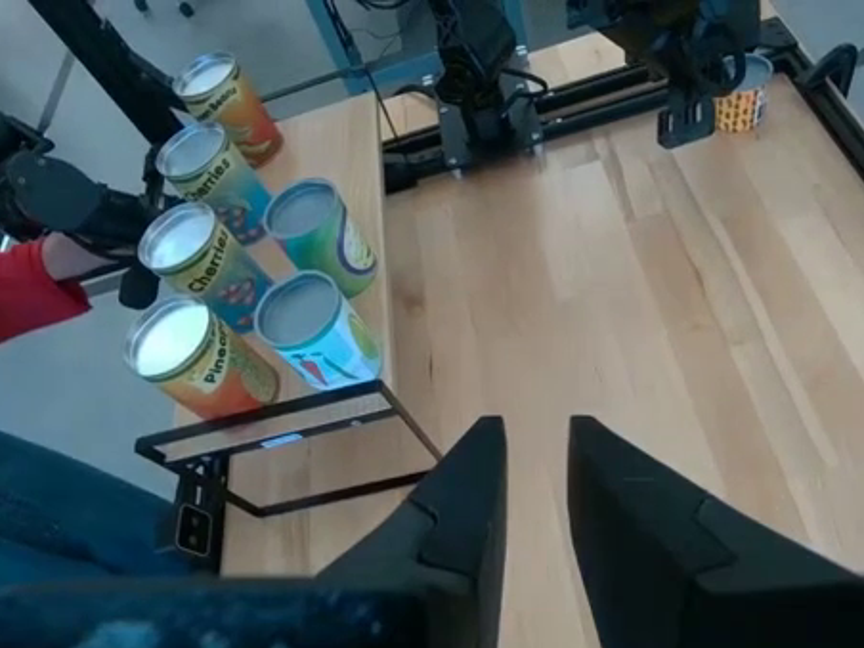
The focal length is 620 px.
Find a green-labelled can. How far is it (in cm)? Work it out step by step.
Position in the image: (306, 322)
Edges: (278, 283), (352, 382)
Size in the image = sqrt((352 - 278)^2 + (382 - 283)^2) = 124 px
Actual size: about 9.0 cm
Distance from the camera = focal length * actual size / size in the image = 620 * 9.0 / 124 = 45.0 cm
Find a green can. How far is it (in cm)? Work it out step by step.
Position in the image: (310, 228)
Edges: (289, 188), (352, 295)
Size in the image = sqrt((352 - 289)^2 + (295 - 188)^2) = 124 px
Actual size: about 10.0 cm
Distance from the camera = focal length * actual size / size in the image = 620 * 10.0 / 124 = 50.0 cm
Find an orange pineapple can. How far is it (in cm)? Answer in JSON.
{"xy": [213, 86], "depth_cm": 59.3}
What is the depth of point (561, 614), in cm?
49.7
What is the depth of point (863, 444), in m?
0.502
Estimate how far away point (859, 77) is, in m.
1.793
